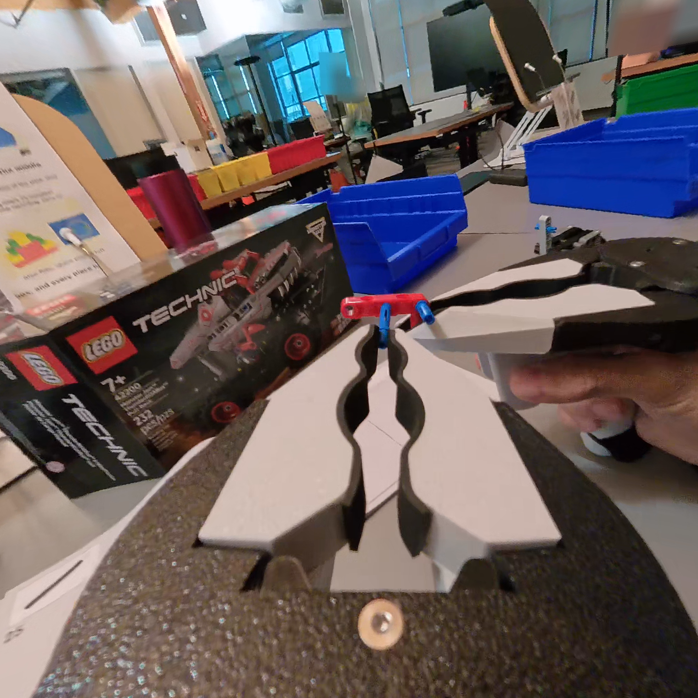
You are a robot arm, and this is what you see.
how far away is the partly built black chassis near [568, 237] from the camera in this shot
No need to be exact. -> approx. 0.35 meters
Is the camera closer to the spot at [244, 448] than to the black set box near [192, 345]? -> yes
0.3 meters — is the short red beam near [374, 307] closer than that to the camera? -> yes
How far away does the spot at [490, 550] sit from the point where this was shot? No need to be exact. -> approx. 0.06 meters
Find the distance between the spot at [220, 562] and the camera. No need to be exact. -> approx. 0.06 meters
